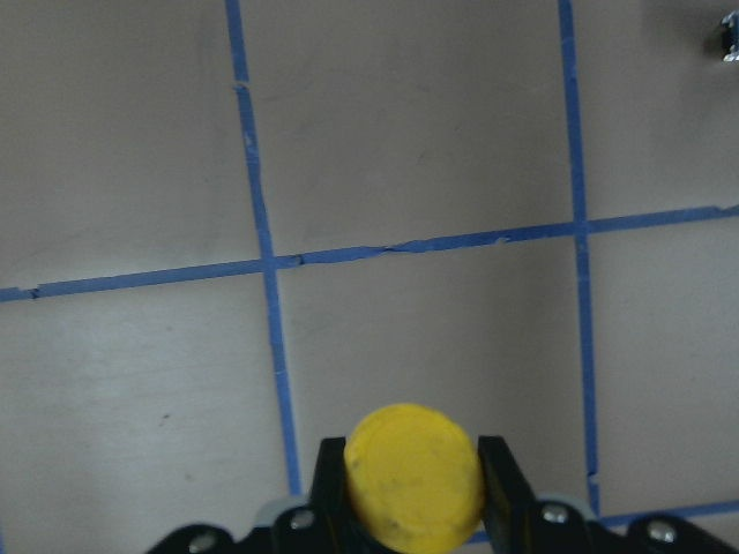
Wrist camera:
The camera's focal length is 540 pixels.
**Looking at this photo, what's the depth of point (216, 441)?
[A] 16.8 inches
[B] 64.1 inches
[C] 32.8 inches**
A

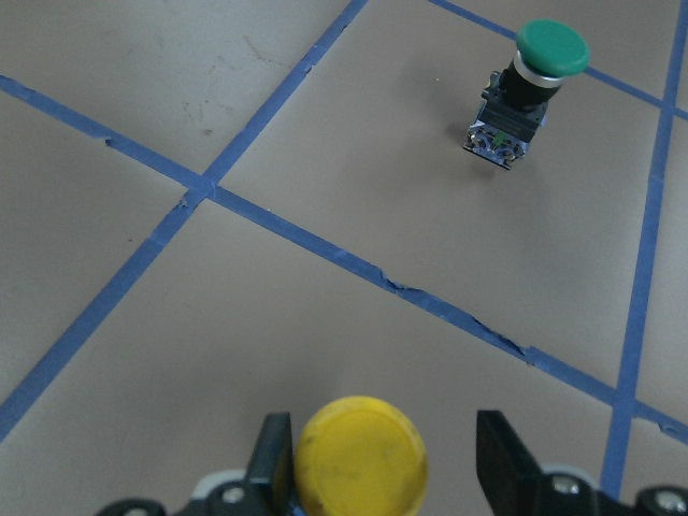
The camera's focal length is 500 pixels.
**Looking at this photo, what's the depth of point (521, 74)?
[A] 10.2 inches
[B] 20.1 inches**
A

